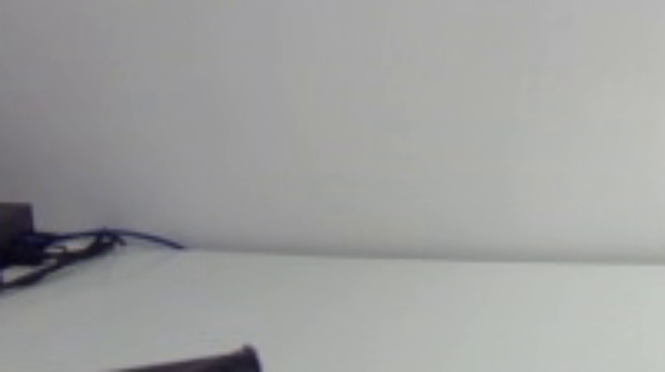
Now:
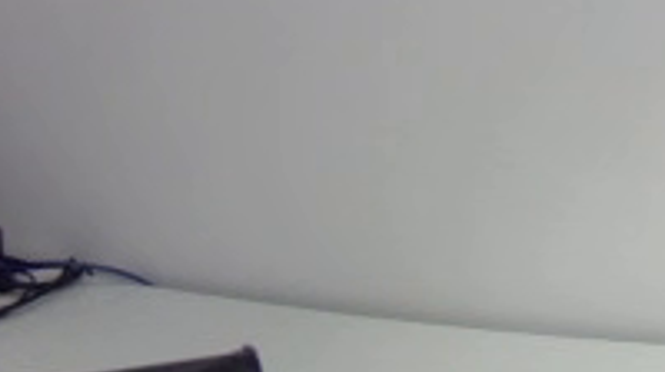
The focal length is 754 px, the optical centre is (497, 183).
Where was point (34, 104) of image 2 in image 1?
[56, 81]
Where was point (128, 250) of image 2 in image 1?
[158, 216]
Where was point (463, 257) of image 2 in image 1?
[491, 192]
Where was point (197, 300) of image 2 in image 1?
[228, 259]
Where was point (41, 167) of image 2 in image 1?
[65, 144]
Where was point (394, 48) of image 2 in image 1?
out of view
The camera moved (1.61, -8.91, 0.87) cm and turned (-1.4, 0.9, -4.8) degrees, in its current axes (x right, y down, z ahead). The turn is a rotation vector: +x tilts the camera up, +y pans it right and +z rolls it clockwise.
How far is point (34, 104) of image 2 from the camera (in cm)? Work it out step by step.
Same point in image 1: (56, 81)
Lens distortion: too large to triangulate
Estimated depth ≈ 73.8 cm
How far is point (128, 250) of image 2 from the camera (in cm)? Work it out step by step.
Same point in image 1: (158, 216)
Lens distortion: too large to triangulate
Estimated depth ≈ 78.4 cm
